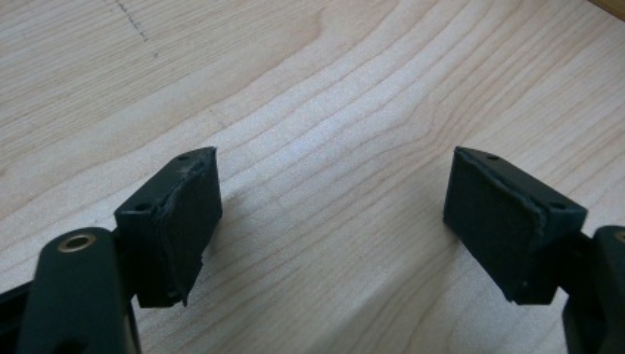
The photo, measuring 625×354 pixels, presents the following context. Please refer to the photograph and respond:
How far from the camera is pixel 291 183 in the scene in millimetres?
106

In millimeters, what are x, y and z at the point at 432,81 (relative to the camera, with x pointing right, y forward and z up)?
(48, 125, 37)

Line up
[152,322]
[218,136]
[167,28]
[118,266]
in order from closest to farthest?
1. [118,266]
2. [152,322]
3. [218,136]
4. [167,28]

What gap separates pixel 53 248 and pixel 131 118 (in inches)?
2.62

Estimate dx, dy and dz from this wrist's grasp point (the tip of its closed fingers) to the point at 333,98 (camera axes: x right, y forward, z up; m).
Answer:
(-0.002, 0.009, 0.036)

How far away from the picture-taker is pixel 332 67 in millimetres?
128

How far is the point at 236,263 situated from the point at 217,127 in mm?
49

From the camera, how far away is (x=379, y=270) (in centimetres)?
9.5

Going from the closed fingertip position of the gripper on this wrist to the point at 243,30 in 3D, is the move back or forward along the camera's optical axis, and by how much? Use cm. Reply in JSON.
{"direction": "forward", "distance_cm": 2.3}

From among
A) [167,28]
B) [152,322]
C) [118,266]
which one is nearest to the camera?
[118,266]

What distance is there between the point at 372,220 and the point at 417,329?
0.033m

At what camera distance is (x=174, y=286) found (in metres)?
0.068

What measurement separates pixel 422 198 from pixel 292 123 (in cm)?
5.2

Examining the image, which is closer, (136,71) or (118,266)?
(118,266)

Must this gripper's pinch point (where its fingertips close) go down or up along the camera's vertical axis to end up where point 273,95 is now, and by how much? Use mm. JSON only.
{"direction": "up", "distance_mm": 38}

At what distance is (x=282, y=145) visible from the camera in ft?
0.367

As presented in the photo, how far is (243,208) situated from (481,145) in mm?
86

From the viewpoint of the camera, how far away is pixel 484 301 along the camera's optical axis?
0.299 ft

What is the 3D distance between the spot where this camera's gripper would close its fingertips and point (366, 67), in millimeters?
54

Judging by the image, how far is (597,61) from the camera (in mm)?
131

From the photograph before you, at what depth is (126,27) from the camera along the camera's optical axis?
0.135 meters

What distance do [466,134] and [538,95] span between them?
3.7cm

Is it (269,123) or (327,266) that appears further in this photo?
(269,123)

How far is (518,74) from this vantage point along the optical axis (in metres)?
0.128

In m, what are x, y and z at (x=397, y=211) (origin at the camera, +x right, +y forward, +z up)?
(0.028, 0.102, -0.011)

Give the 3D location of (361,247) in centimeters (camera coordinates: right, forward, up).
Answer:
(1.6, 9.8, -2.2)

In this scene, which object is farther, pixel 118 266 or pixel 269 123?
pixel 269 123
